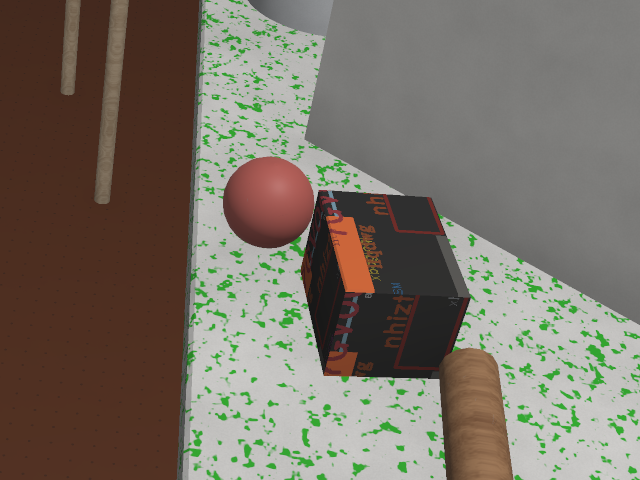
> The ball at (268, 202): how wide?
~4.1 cm
